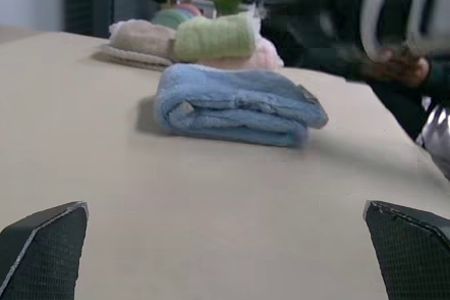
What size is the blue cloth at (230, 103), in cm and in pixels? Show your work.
True span: about 15.7 cm
Edges: (157, 95), (326, 114)
Apparent span = sqrt((326 - 157)^2 + (114 - 95)^2) = 170 px
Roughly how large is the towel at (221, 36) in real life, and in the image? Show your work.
True span: about 11.5 cm
Edges: (176, 40), (257, 34)
Apparent span = sqrt((257 - 176)^2 + (40 - 34)^2) = 81 px
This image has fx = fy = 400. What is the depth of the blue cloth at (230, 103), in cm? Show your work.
Distance from the camera = focal length * true span / apparent span = 400 * 15.7 / 170 = 36.9 cm
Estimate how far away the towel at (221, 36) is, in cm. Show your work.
Distance from the camera = focal length * true span / apparent span = 400 * 11.5 / 81 = 56.8 cm
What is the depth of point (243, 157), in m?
0.340
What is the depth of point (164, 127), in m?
0.367
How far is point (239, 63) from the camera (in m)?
0.598
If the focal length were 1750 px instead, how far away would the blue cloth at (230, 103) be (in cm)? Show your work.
Distance from the camera = focal length * true span / apparent span = 1750 * 15.7 / 170 = 161.6 cm
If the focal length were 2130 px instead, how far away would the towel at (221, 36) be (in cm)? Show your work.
Distance from the camera = focal length * true span / apparent span = 2130 * 11.5 / 81 = 302.4 cm
